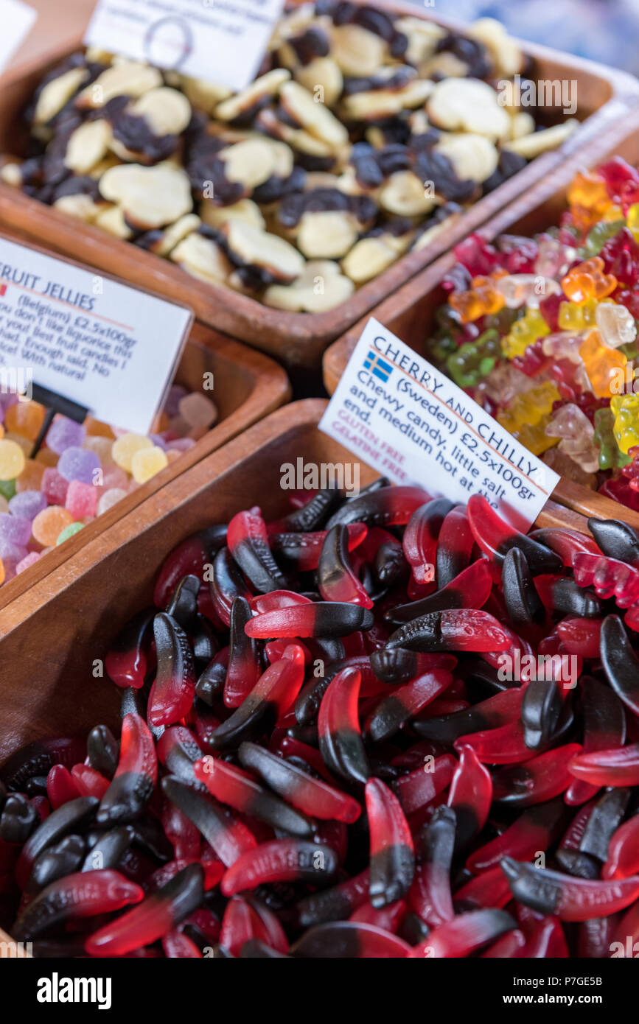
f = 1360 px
Checking: how far is the gummy bear at column 575, row 436 from my camera right now?
a: 750 mm b: 411 mm
-> b
Estimate the real-world distance between the orange gummy bear at column 601, row 364 and the gummy bear at column 575, row 436.
a: 96 mm b: 23 mm c: 47 mm d: 196 mm
-> b
What's the distance from my viewpoint to the white price card at column 430, row 430?
a: 48 mm b: 413 mm c: 202 mm d: 98 mm
-> b
